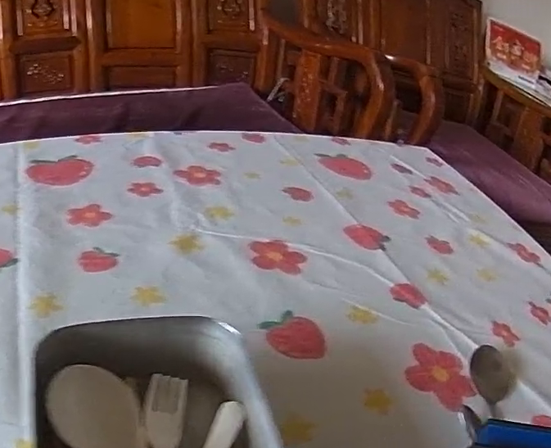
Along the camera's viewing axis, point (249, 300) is 41.0 centimeters out.
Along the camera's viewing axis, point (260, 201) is 56.4 centimeters out.
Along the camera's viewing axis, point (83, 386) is 25.5 centimeters out.
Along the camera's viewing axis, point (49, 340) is 25.6 centimeters out.
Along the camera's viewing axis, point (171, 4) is 123.2 centimeters out.
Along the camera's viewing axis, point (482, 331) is 45.7 centimeters out.
